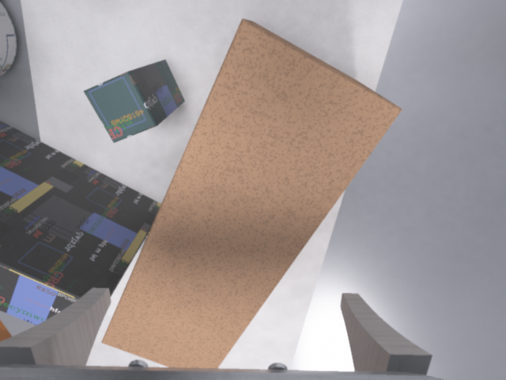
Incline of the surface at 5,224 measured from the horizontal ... 90°
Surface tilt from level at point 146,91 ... 90°
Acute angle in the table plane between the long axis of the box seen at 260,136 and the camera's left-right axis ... 63°
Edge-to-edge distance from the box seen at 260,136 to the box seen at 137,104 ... 2.0 cm
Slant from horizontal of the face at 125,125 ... 0°
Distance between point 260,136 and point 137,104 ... 7.0 cm
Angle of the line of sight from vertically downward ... 26°
